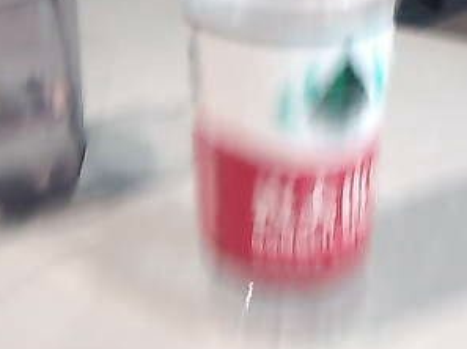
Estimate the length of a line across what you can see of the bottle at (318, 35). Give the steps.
Actual size ≈ 5.7 cm
Opposite edges: (191, 35), (393, 35)
Size in pixels = 393 − 191 = 202 px
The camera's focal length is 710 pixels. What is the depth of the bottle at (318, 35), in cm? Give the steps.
Distance from the camera = focal length × actual size / size in pixels = 710 × 5.7 / 202 = 20.0 cm
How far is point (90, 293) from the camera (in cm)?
28.6
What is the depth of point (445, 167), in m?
0.371
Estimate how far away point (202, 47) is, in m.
0.195
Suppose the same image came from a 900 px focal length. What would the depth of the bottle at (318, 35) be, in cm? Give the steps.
Distance from the camera = focal length × actual size / size in pixels = 900 × 5.7 / 202 = 25.4 cm
